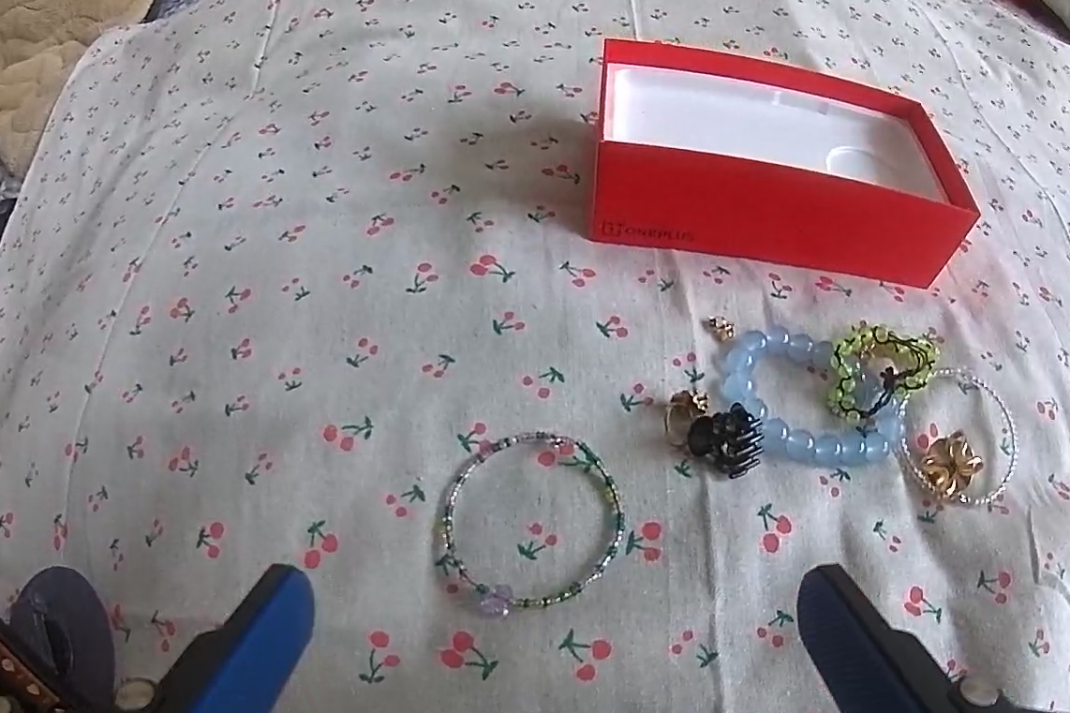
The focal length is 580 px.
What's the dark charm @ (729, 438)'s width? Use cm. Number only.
2.5

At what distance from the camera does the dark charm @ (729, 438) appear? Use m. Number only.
0.187

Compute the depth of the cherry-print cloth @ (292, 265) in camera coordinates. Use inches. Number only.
9.5

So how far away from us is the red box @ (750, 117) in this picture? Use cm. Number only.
24.4

